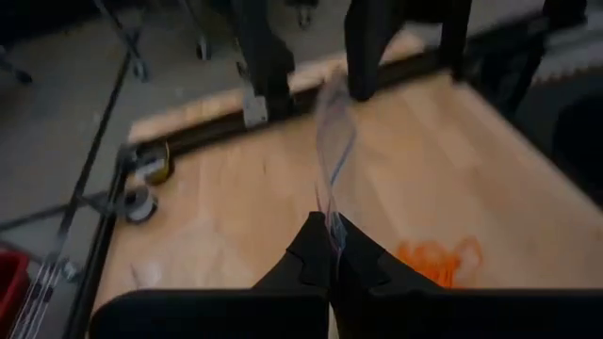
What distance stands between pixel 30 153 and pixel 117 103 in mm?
704

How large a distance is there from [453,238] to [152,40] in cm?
351.1

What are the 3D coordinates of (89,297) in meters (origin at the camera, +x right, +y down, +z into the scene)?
(-0.333, 0.195, 0.471)

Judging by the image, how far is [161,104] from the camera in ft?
7.317

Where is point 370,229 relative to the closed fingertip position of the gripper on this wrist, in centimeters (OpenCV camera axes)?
(8.7, 6.3, 33.2)

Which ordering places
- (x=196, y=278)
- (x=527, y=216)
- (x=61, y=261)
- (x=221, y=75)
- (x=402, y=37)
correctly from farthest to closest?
1. (x=221, y=75)
2. (x=61, y=261)
3. (x=402, y=37)
4. (x=196, y=278)
5. (x=527, y=216)

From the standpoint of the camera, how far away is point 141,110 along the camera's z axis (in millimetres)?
2239

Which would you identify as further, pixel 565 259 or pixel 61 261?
pixel 61 261

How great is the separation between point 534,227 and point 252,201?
412 mm

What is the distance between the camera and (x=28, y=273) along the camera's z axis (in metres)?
1.106

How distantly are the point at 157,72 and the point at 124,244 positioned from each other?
8.005 feet

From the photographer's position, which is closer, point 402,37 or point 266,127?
point 266,127

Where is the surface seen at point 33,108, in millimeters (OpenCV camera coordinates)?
(-2436, -574, 2722)

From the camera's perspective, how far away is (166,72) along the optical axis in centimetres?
253.9

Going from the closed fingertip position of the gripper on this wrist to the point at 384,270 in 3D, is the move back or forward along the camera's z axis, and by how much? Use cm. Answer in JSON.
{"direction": "back", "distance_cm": 4.5}

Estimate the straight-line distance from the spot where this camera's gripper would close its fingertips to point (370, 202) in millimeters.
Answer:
375

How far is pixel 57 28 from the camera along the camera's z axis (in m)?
3.721

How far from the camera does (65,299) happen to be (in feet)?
3.656

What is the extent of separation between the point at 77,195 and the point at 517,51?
2.172 metres

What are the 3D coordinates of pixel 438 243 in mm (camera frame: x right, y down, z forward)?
(180, 95, 405)

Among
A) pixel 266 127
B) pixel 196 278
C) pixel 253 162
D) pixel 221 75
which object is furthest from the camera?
pixel 221 75

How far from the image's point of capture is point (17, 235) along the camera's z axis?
5.603 feet

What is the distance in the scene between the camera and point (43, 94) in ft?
9.394

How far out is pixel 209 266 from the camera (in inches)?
18.38

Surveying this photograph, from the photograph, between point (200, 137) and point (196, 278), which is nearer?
point (196, 278)

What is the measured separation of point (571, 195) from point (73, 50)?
4.517m

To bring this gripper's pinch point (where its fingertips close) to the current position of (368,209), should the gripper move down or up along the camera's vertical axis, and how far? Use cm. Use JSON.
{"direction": "down", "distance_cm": 3.8}
